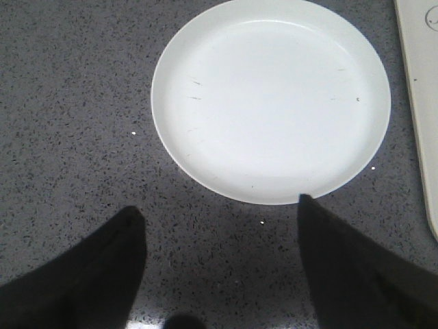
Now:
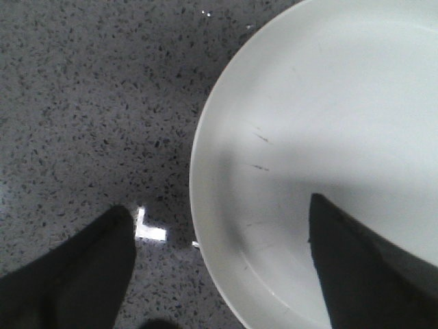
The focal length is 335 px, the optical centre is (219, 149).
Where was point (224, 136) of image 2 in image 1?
[172, 79]
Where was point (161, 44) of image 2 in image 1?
[137, 42]
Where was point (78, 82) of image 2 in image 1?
[88, 63]
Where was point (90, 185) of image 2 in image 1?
[91, 116]
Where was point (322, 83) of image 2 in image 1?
[228, 53]
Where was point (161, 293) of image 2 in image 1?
[133, 175]
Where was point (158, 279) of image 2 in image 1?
[132, 167]
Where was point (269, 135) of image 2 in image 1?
[199, 80]
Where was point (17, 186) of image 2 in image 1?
[45, 120]
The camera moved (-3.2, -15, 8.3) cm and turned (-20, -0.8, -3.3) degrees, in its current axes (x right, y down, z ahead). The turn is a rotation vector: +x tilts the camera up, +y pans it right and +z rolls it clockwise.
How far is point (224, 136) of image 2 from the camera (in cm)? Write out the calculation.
In image 1: (172, 79)
Lens distortion: small
Corrected for the turn = (172, 79) rotated by (20, 0.8, 3.3) degrees = (178, -61)
Disparity in y = -61 − 136 = -197 px
Pixels from centre = -61 − 149 = -210 px
Depth = (focal length × move down − pixels from centre × move ahead) ÷ disparity = (335 × (-15) − (-210) × 8.3) ÷ (-197) = (-5025 − (-1743)) ÷ (-197) = -3282 ÷ (-197) = 16.7 cm
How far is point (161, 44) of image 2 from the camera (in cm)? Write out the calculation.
In image 1: (137, 42)
Lens distortion: small
Corrected for the turn = (137, 42) rotated by (20, 0.8, 3.3) degrees = (137, -115)
Disparity in y = -115 − 44 = -159 px
Pixels from centre = -115 − 149 = -264 px
Depth = (focal length × move down − pixels from centre × move ahead) ÷ disparity = (335 × (-15) − (-264) × 8.3) ÷ (-159) = (-5025 − (-2191.2)) ÷ (-159) = -2833.8 ÷ (-159) = 17.8 cm
